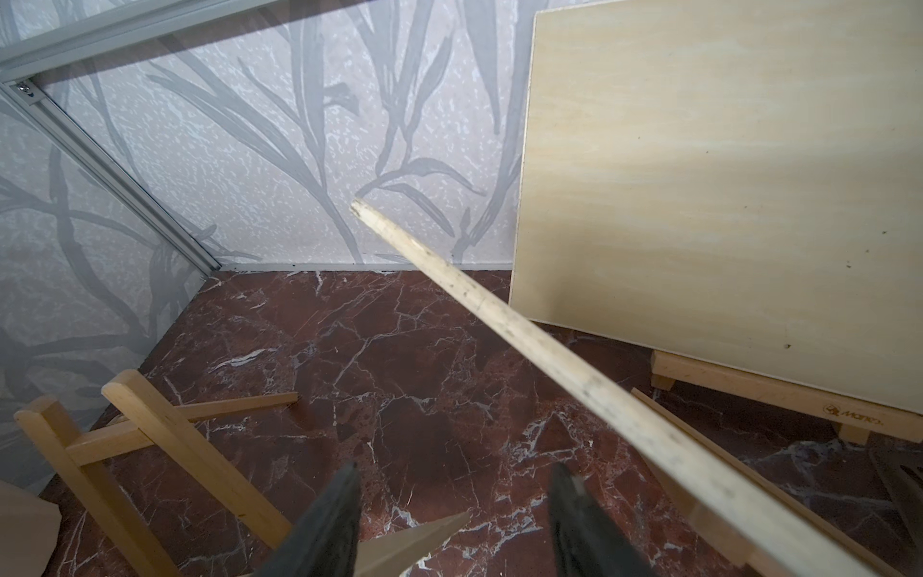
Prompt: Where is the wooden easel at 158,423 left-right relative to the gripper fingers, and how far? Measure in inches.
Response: 8.2 in left

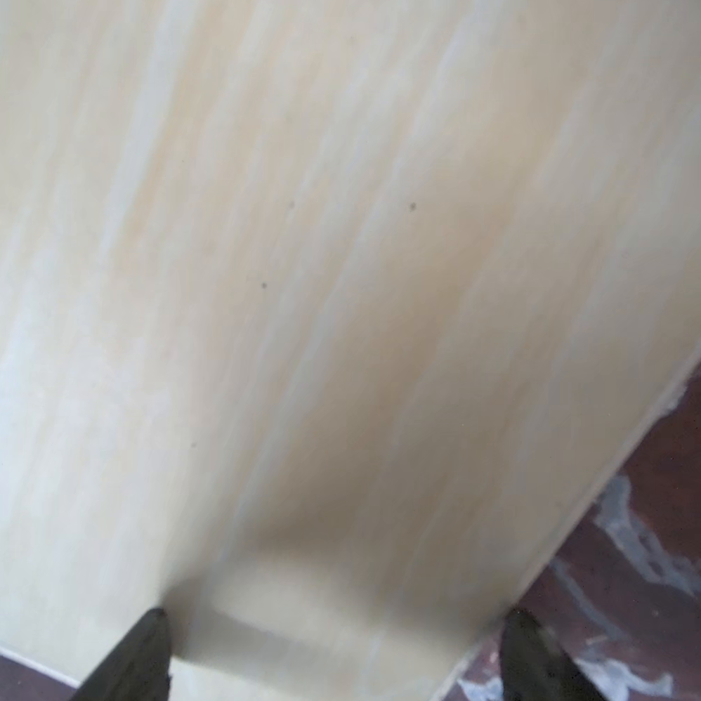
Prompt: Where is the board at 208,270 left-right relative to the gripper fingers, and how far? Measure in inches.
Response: 0.9 in left

